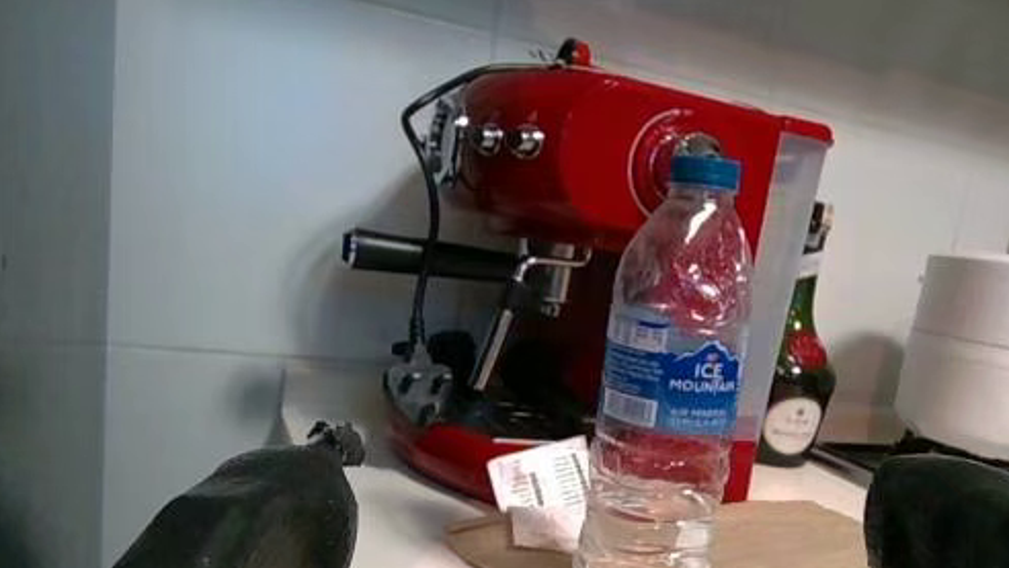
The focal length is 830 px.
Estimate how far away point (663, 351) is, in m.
0.35
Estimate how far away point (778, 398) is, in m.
0.75
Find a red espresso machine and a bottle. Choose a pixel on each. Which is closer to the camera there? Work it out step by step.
Red espresso machine: at (560, 146), depth ≈ 49.6 cm
Bottle: at (677, 325), depth ≈ 34.5 cm
Comparison: 34.5 < 49.6
Answer: bottle
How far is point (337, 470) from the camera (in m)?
0.09
